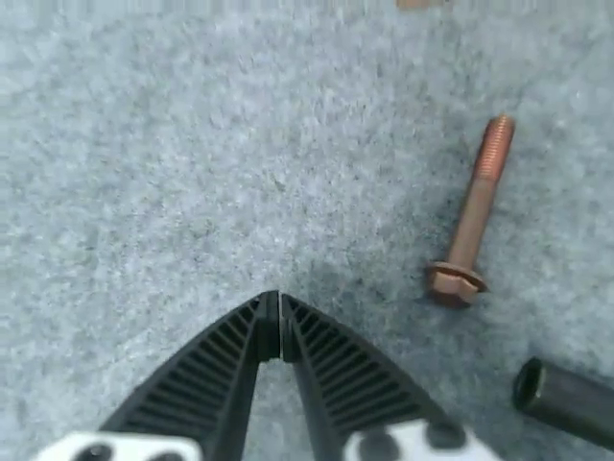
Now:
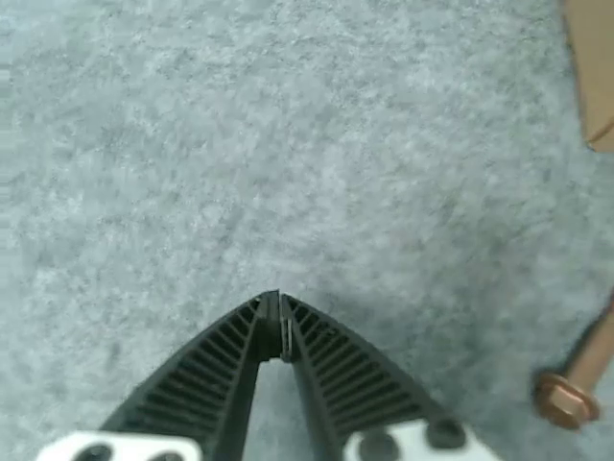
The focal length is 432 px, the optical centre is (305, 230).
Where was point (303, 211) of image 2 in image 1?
[159, 201]
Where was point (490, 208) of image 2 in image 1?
[338, 125]
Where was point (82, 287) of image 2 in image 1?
out of view
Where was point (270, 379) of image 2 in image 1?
hidden
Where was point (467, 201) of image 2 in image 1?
[314, 126]
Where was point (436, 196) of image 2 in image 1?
[283, 134]
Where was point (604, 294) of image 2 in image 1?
[470, 164]
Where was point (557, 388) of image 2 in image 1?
[438, 274]
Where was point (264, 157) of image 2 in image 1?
[102, 162]
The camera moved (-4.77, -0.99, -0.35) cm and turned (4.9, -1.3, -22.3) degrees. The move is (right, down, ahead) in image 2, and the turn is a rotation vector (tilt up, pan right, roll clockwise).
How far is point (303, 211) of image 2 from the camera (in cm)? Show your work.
Same point in image 1: (159, 201)
Lens distortion: small
Without the rotation = (159, 201) rotated by (-4.9, 1.3, 22.3) degrees = (185, 187)
Shift in x = 185 - 303 = -118 px
Pixels from centre = 185 - 305 = -120 px
Depth = (focal length · move right - pixels from centre · move ahead) / shift = (432 · (-4.77) - (-120) · (-0.35)) / (-118) = (-2060.64 - 42) / (-118) = -2102.64 / (-118) = 17.8 cm
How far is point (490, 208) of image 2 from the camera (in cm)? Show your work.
Same point in image 1: (338, 125)
Lens distortion: small
Without the rotation = (338, 125) rotated by (-4.9, 1.3, 22.3) degrees = (377, 184)
Shift in x = 377 - 490 = -113 px
Pixels from centre = 377 - 305 = 72 px
Depth = (focal length · move right - pixels from centre · move ahead) / shift = (432 · (-4.77) - 72 · (-0.35)) / (-113) = (-2060.64 - (-25.2)) / (-113) = -2035.44 / (-113) = 18.0 cm
